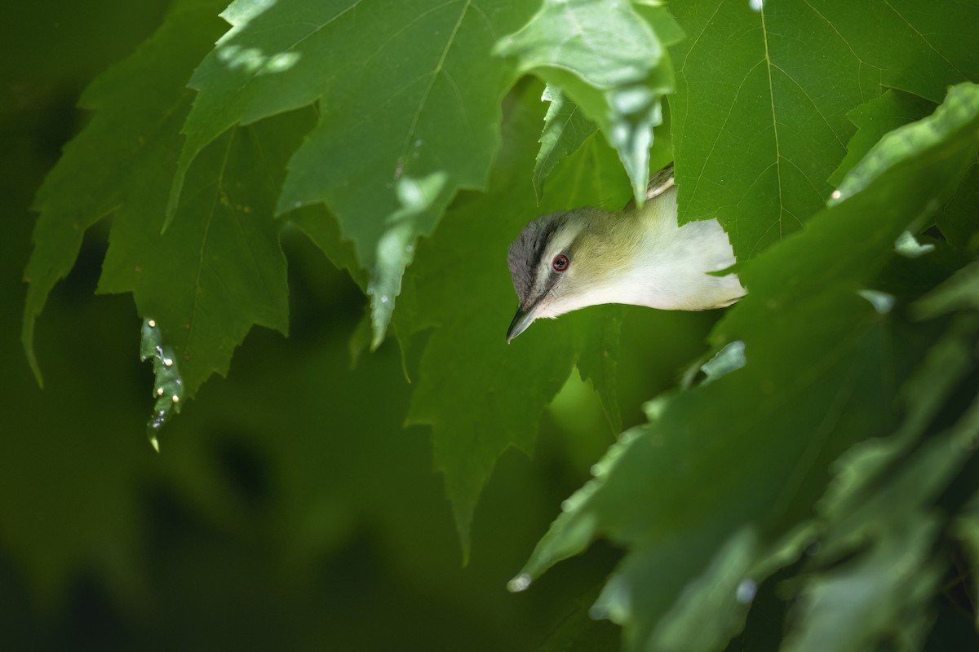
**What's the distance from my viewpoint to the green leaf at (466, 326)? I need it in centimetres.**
27.0

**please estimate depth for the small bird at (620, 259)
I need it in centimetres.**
27.9

